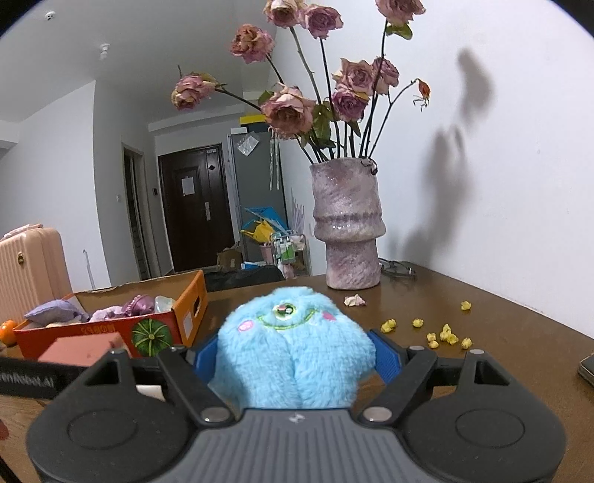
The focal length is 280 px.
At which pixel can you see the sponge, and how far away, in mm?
(84,347), 159 mm

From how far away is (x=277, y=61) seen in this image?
6.761 feet

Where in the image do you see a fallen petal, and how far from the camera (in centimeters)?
(355, 300), 43.8 centimeters

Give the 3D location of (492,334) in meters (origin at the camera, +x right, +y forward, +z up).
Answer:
(0.242, 0.276, -0.083)

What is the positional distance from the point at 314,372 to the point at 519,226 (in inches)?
15.83

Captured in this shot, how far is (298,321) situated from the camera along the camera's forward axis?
5.19 inches

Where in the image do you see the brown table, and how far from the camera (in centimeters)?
(501, 334), 26.9 centimeters

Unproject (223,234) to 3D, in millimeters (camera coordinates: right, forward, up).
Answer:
(-1323, 4757, 586)

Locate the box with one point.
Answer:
[123, 331]

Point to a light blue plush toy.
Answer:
(293, 353)

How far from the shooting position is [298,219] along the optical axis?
2.340 m

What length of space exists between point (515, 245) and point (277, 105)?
40.5cm

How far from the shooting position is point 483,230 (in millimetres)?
399

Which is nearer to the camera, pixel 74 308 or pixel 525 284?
pixel 525 284

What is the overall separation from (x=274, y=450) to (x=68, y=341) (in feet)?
0.740

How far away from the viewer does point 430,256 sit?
586 millimetres

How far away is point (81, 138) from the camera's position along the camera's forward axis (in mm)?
2020

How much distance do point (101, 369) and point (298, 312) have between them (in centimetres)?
9.4

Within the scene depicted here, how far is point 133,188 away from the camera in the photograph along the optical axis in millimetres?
3395

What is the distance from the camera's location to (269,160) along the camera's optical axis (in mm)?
2938

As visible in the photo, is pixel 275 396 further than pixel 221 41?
No

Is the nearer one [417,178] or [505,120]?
[505,120]
